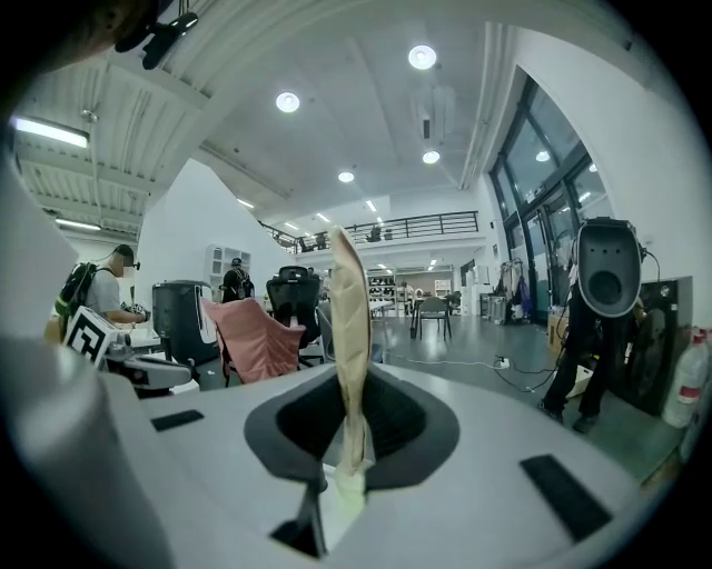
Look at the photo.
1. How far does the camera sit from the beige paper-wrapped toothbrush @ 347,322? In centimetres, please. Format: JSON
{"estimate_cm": 9}
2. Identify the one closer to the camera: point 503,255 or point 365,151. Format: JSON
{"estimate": "point 503,255"}
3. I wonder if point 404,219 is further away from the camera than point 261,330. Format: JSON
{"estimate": true}
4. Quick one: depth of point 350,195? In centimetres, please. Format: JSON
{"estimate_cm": 663}
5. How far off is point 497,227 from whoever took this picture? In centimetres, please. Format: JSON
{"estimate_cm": 372}
